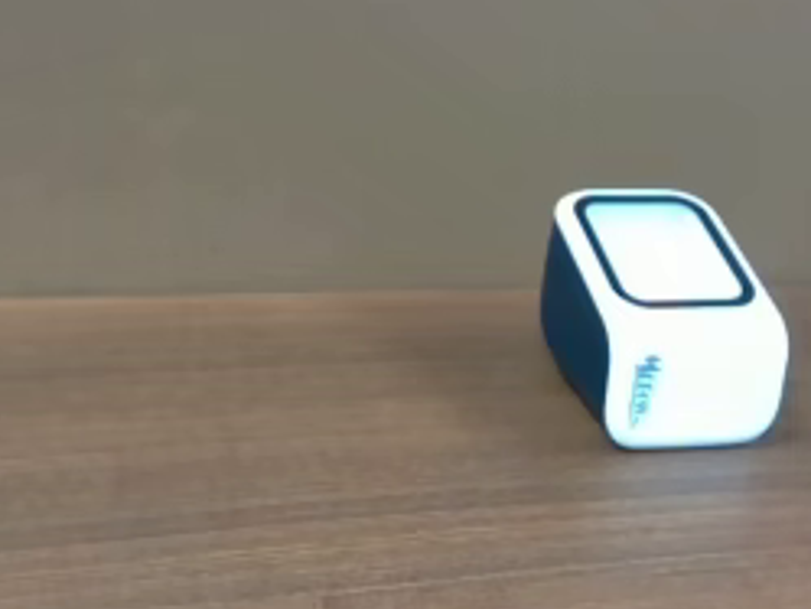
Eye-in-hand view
1. What width must the gripper clear to close on the scanner in cm?
My estimate is 12 cm.
2. The scanner — depth in cm?
It's 47 cm away.
